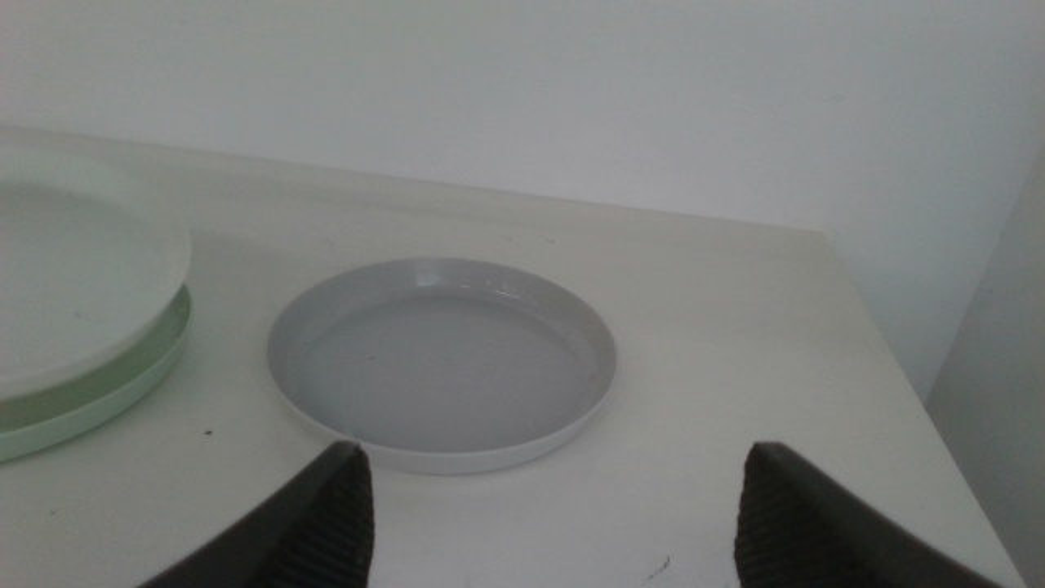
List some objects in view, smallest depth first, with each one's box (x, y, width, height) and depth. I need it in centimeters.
- light green plate: [0, 287, 191, 174], 32.9 cm
- gray round tray: [268, 258, 348, 216], 41.1 cm
- white plate: [0, 144, 189, 258], 45.3 cm

